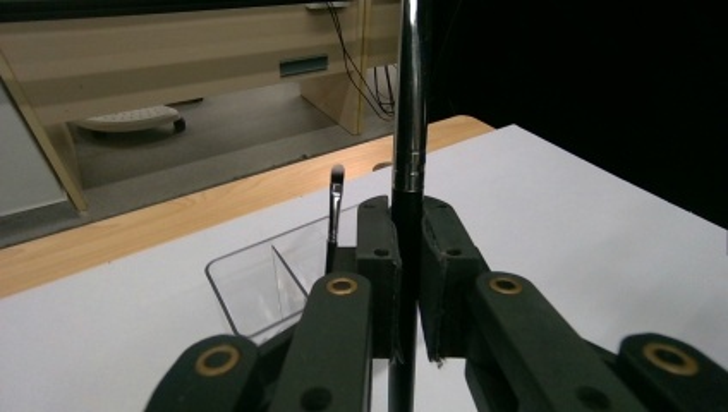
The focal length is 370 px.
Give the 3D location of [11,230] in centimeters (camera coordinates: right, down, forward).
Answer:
(-113.1, 8.0, 118.3)

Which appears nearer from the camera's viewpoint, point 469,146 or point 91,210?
point 469,146

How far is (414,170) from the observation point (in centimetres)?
9.3

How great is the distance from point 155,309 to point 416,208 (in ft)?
0.977

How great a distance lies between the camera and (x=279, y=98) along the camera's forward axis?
2131 mm

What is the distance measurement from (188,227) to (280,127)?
4.953ft

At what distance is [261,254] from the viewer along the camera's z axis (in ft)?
0.787

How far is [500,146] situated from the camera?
22.26 inches

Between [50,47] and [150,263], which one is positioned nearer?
[150,263]

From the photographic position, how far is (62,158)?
1.236 m

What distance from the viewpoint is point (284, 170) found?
1.687 feet

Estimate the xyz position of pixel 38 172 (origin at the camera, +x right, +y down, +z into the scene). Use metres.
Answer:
(-1.011, -0.103, 1.144)

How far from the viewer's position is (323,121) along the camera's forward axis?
6.348ft

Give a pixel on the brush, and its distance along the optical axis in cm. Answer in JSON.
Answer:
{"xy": [407, 129], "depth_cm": 9.1}

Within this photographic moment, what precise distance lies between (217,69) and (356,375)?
1470mm

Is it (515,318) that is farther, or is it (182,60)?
(182,60)

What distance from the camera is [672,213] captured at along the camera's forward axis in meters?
0.454

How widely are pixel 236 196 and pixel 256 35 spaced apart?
1079 millimetres
